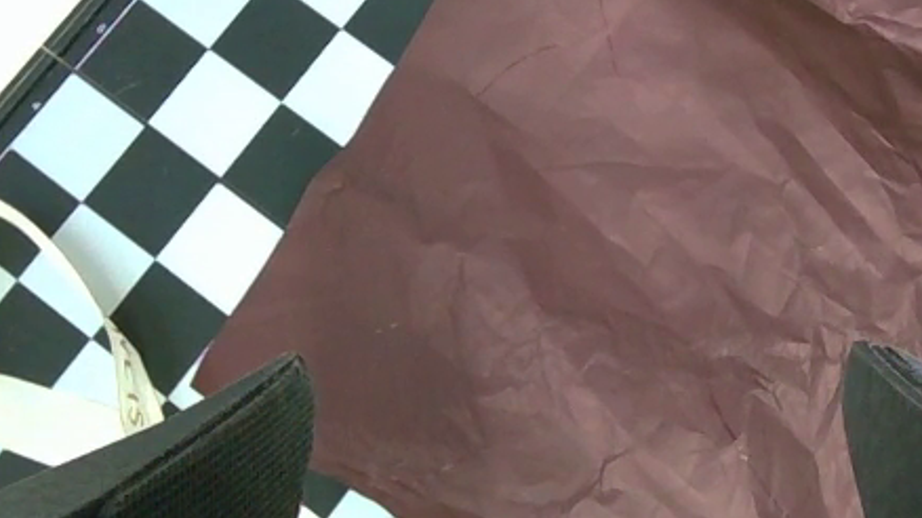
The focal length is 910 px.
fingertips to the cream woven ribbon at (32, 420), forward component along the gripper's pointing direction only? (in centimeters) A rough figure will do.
8 cm
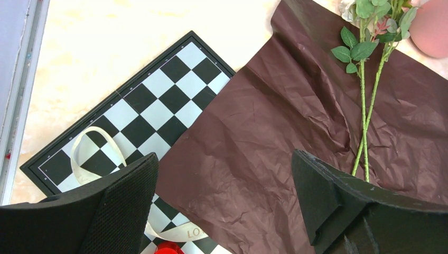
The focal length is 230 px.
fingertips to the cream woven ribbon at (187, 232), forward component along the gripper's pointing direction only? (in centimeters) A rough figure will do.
1 cm
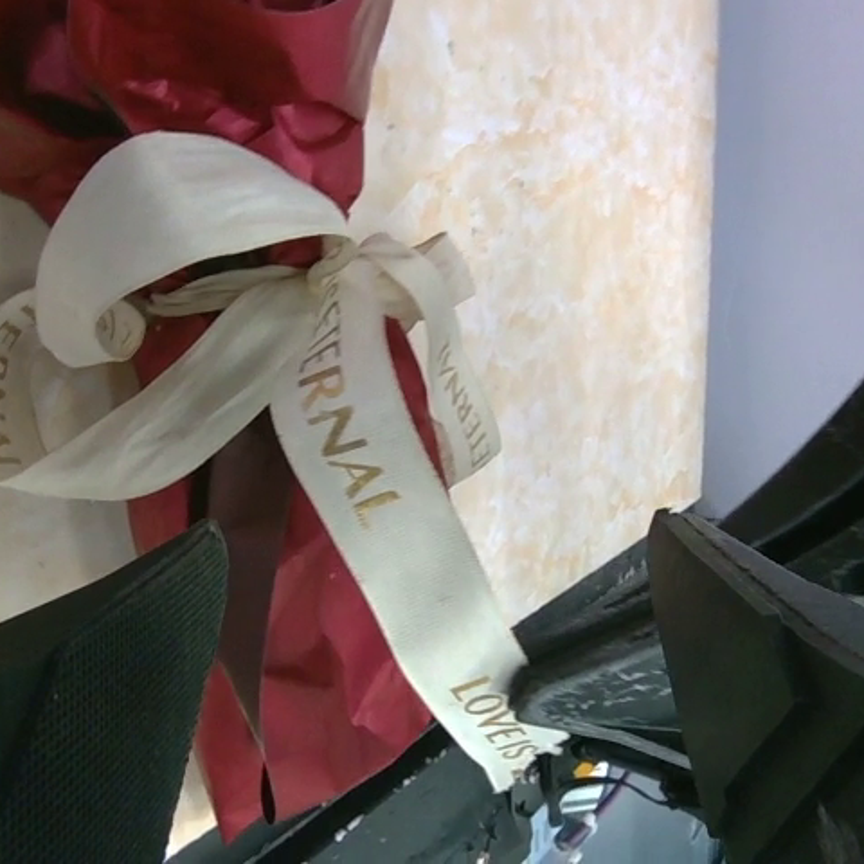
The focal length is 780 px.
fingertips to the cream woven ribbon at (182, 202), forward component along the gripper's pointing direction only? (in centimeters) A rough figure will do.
4 cm
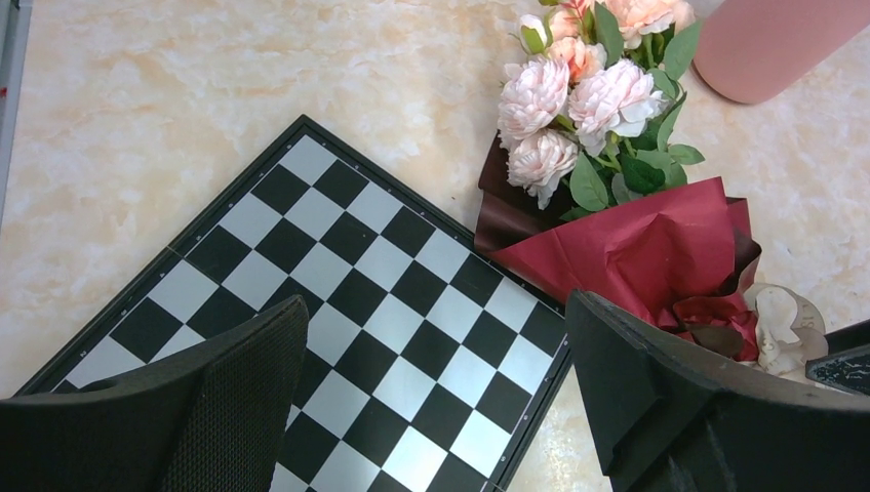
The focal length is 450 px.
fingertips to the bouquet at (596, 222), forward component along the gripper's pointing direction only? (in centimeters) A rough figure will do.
14 cm
